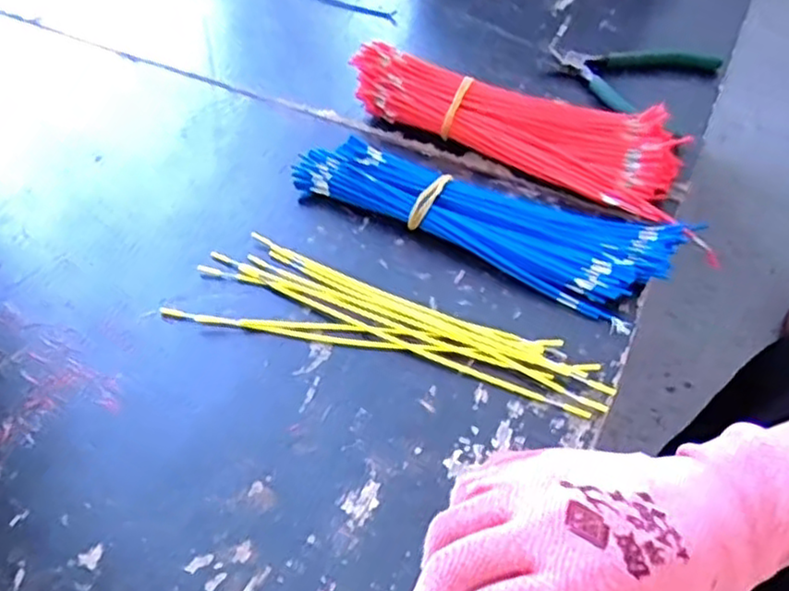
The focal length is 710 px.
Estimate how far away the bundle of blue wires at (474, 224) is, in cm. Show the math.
Opposite edges: (293, 180), (667, 274)
Actual span ≈ 26.3 cm
Span in pixels = sqrt((667 - 293)^2 + (274 - 180)^2) = 386 px
Depth = focal length * actual span / span in pixels = 710 * 26.3 / 386 = 48.4 cm
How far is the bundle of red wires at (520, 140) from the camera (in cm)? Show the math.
Opposite edges: (354, 94), (679, 168)
Actual span ≈ 25.2 cm
Span in pixels = sqrt((679 - 354)^2 + (168 - 94)^2) = 333 px
Depth = focal length * actual span / span in pixels = 710 * 25.2 / 333 = 53.7 cm
